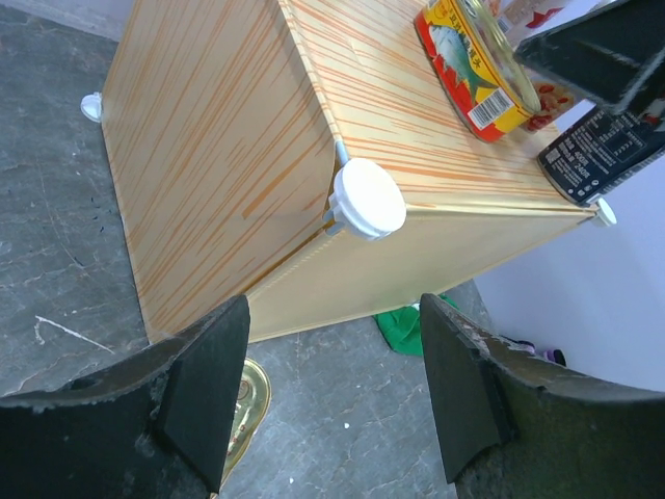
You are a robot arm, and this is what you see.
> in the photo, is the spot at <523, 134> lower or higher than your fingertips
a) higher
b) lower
a) higher
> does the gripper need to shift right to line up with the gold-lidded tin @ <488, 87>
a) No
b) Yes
b) Yes
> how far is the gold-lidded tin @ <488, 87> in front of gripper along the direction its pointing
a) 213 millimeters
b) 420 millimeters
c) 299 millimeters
a) 213 millimeters
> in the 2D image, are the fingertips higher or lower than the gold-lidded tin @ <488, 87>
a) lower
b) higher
a) lower
